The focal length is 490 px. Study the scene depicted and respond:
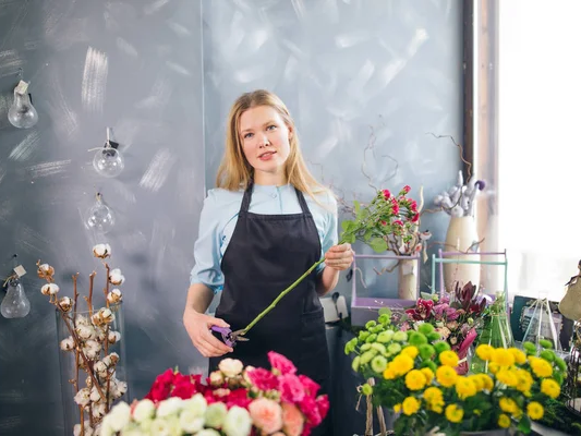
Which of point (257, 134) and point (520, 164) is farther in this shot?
point (520, 164)

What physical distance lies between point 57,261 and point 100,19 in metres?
1.03

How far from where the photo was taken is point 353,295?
89.6 inches

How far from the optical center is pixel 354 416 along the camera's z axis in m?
2.23

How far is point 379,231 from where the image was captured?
1320mm

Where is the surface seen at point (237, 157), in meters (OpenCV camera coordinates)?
(-0.20, -0.23, 1.83)

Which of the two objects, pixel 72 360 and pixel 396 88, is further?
pixel 396 88

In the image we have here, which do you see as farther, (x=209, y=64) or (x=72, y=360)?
(x=209, y=64)

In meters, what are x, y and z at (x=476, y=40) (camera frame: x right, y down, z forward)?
(0.98, -0.93, 2.56)

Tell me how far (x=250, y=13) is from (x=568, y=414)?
6.64 ft

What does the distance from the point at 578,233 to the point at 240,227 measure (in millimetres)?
1394

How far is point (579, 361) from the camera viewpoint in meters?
1.31

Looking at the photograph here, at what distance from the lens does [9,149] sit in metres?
1.98

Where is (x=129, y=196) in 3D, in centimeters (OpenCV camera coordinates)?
(-69, -9, 209)

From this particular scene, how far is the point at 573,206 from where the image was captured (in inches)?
80.5

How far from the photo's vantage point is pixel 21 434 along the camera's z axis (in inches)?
80.8

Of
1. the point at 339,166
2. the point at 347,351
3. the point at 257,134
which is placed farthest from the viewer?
the point at 339,166

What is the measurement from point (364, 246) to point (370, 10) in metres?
1.22

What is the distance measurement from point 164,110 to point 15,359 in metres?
1.22

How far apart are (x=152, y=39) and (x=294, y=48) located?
2.30 ft

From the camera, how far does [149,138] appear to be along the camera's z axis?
209 centimetres

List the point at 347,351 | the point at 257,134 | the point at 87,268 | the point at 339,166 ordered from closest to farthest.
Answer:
the point at 347,351 → the point at 257,134 → the point at 87,268 → the point at 339,166

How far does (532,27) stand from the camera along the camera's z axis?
87.0 inches
